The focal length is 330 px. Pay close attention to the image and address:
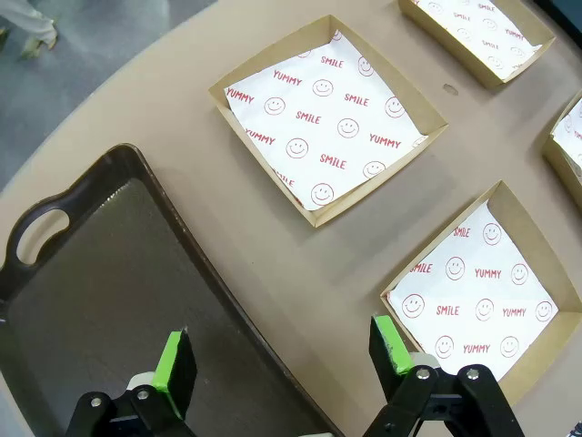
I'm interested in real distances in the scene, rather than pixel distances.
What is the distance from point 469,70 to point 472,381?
0.952ft

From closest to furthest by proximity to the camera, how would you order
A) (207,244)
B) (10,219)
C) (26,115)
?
(207,244) < (10,219) < (26,115)

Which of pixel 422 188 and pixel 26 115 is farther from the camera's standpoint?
pixel 26 115

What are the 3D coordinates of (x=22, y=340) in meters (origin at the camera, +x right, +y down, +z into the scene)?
(-0.284, 0.125, 0.259)

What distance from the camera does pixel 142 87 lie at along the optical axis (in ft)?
0.955

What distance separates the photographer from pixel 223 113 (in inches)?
9.92

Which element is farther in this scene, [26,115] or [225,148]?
[26,115]

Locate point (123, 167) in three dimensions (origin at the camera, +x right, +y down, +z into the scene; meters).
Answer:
(-0.143, -0.050, 0.265)

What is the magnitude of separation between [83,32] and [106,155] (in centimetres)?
133.3

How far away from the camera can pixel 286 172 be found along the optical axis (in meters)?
0.258

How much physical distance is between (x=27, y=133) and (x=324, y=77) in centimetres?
132.2

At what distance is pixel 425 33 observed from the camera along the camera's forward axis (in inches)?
10.65

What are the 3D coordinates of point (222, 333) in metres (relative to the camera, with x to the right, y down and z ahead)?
(-0.048, 0.084, 0.242)

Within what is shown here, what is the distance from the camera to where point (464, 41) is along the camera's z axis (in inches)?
10.30

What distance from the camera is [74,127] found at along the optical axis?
0.294m

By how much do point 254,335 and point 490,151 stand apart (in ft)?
0.828

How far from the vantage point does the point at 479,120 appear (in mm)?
252

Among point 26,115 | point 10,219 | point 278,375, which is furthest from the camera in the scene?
point 26,115

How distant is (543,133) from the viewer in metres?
0.244

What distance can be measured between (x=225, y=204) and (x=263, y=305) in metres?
0.085

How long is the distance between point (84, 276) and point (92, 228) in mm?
44

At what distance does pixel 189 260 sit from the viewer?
0.834 ft

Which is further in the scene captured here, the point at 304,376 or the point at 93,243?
the point at 93,243
